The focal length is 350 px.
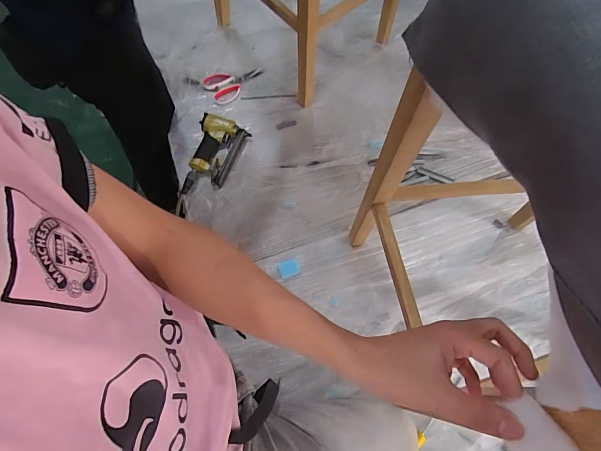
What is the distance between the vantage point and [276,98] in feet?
3.43

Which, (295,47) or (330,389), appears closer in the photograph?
(330,389)

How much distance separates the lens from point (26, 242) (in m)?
0.20

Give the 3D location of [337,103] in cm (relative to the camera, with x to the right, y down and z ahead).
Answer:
(11.2, -36.4, 104.0)

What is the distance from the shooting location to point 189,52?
111.7 centimetres

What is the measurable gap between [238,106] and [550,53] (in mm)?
937

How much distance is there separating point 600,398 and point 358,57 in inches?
43.55

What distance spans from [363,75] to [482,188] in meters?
0.59

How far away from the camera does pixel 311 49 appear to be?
2.986 ft

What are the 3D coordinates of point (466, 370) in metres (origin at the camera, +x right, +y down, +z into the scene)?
(0.160, 0.139, 0.335)

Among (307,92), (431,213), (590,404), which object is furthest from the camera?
(307,92)

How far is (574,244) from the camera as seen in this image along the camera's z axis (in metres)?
0.20

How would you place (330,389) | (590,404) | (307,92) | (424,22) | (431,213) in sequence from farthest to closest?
(307,92), (431,213), (330,389), (424,22), (590,404)

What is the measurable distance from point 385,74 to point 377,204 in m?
0.60

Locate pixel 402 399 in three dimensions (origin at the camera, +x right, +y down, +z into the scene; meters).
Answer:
(0.080, 0.136, 0.275)

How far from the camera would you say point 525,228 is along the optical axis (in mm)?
877

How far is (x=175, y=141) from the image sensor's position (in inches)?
38.88

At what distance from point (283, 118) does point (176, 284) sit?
29.88 inches

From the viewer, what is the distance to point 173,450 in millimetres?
301

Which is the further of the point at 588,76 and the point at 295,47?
the point at 295,47

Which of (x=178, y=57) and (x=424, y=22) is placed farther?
(x=178, y=57)

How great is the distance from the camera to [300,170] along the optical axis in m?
0.94

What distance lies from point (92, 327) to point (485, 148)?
1.00 m
